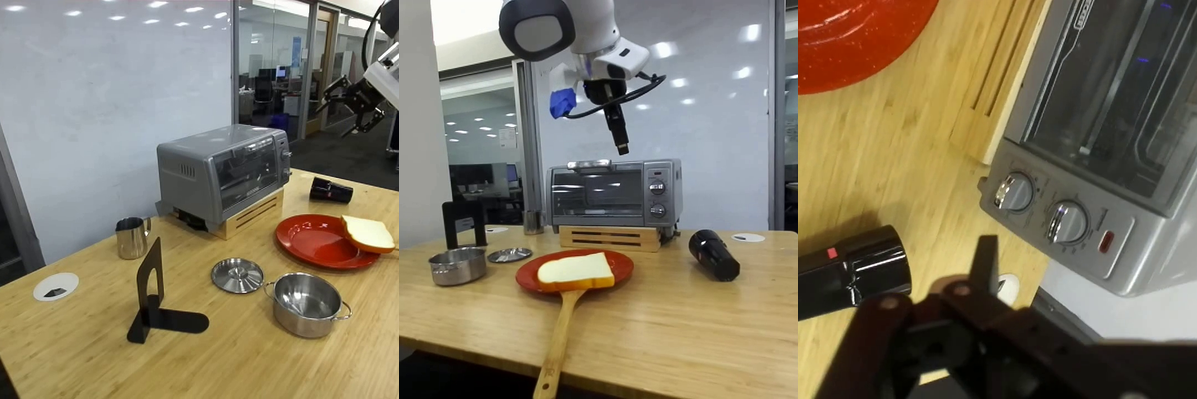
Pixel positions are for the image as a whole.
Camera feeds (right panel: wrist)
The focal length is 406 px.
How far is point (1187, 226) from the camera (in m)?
0.359
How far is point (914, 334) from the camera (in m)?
0.107
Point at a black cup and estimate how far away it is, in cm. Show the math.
Position in the image: (828, 276)
Endpoints: (820, 250), (836, 311)
Apparent span = √((836 - 820)² + (311 - 250)²) = 63 px
Actual span ≈ 5.9 cm
Distance = focal length · actual span / apparent span = 406 · 5.9 / 63 = 38.0 cm
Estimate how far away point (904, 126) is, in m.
0.416
